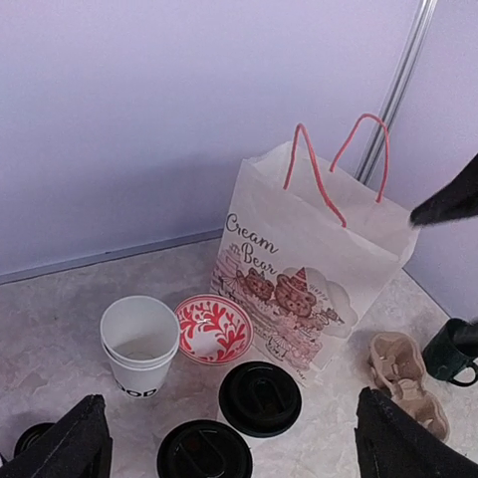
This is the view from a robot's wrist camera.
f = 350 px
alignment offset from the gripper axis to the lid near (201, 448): Left 1 inch; down 8 inches.
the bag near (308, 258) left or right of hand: Right.
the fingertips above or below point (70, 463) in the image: Above.
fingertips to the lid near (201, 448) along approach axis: 4 inches.
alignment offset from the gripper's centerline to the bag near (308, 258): Shift 3 inches right and 4 inches down.
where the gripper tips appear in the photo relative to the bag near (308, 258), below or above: Below.
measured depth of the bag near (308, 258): 15 inches.
